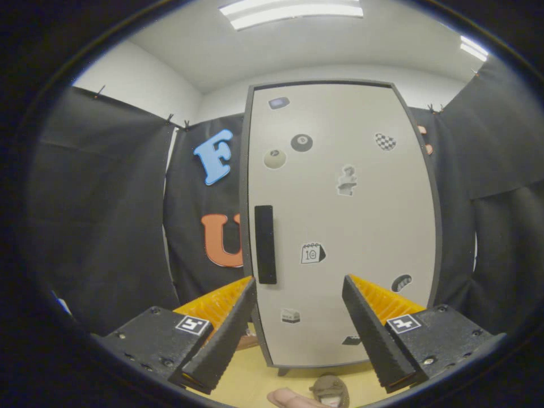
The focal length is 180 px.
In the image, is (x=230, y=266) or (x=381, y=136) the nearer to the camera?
(x=381, y=136)

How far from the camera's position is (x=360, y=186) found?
30.6 centimetres

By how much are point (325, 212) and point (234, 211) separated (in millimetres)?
684

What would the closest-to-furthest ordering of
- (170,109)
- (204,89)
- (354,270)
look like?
(354,270), (170,109), (204,89)

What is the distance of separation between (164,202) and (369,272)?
3.815 ft

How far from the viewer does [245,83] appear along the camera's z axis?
61.71 inches

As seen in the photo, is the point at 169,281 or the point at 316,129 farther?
the point at 169,281

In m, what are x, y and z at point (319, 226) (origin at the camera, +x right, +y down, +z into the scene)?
(0.084, 0.047, 0.318)

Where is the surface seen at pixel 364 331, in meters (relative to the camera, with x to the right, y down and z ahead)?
(0.051, 0.088, 0.071)

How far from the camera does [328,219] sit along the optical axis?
1.036ft

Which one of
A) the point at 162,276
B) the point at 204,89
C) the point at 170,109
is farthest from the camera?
the point at 204,89

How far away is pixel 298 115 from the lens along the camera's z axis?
0.361 meters

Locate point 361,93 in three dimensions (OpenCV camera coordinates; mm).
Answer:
(207, -313, 324)

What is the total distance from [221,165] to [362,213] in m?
0.869

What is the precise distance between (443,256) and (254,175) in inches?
46.08

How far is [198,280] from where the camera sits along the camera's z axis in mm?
923

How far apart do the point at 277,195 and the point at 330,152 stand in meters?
0.143

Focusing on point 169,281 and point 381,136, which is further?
point 169,281

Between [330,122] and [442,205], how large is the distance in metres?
0.951

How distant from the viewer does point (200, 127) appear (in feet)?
3.577

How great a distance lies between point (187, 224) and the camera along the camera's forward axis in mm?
987

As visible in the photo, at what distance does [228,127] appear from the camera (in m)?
1.020

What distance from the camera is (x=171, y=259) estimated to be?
976mm
